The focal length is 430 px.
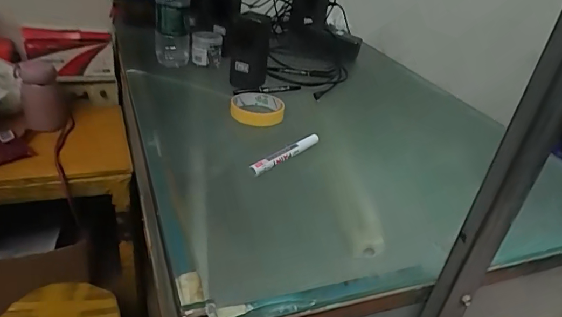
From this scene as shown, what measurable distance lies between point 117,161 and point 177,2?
1.277ft

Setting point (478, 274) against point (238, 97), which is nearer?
point (478, 274)

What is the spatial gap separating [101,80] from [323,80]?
0.561 meters

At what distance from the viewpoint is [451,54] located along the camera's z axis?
1.761 m

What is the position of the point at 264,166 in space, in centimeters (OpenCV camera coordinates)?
(-2.2, 1.1, 57.6)

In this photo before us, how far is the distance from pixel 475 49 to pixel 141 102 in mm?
1426

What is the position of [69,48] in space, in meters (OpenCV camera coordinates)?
(-0.485, -0.250, 0.978)

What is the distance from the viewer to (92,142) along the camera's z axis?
101.4cm

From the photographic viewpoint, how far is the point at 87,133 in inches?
39.99

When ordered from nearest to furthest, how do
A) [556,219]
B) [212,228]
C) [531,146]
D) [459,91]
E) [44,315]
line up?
[531,146] < [556,219] < [212,228] < [44,315] < [459,91]

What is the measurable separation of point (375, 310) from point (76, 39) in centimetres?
89.4

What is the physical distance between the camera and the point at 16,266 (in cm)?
90.6

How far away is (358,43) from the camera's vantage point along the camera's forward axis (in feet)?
3.609

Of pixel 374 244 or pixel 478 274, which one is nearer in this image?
pixel 478 274

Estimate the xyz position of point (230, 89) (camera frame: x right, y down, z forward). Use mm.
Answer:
(-98, -135, 841)

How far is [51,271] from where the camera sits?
3.039ft

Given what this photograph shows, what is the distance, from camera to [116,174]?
0.868 meters

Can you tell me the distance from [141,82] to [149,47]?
0.354 metres

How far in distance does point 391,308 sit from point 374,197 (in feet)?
0.834

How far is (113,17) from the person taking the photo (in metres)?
1.156

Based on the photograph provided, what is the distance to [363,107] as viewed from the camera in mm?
852

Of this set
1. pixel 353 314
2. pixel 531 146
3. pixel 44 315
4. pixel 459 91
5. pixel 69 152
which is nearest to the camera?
pixel 531 146

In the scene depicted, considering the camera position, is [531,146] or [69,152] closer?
[531,146]
